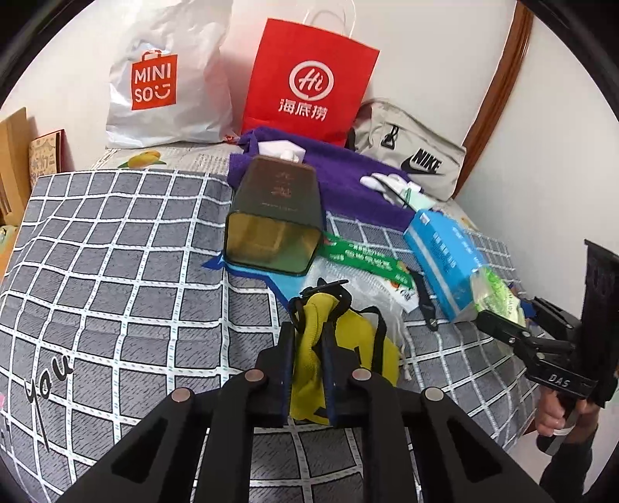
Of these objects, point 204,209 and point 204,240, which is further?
point 204,209

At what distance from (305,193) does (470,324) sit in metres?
0.262

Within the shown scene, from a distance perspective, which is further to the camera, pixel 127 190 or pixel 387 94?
pixel 387 94

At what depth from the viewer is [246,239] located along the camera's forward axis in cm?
19.5

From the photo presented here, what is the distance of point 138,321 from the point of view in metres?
0.146

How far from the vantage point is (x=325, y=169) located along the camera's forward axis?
1.352 feet

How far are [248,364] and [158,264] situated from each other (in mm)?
122

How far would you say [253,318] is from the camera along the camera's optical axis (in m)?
0.183

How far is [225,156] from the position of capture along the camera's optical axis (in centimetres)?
35.8

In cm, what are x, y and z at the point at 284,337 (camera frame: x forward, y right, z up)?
(9.9, -0.9, -2.9)

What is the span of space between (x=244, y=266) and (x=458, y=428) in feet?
0.670

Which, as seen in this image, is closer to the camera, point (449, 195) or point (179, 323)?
point (179, 323)

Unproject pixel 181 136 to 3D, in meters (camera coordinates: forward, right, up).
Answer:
(0.325, -0.216, 0.229)

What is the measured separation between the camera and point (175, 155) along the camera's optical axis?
322 millimetres

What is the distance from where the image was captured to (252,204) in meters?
0.182

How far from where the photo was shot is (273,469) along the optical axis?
10.7 cm

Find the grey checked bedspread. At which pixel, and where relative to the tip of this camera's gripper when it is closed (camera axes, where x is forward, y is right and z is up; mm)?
[115, 278], offset (31, -168, 26)

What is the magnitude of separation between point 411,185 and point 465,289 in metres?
0.272
